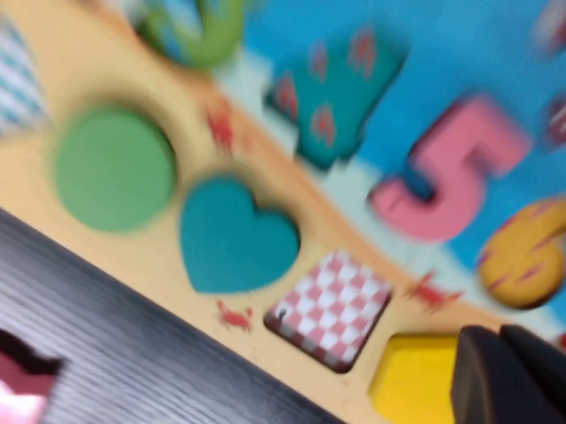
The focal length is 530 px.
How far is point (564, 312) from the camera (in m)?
0.17
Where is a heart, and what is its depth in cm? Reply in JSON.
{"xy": [234, 233], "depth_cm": 16.4}
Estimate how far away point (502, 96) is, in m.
0.15
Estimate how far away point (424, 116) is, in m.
0.15
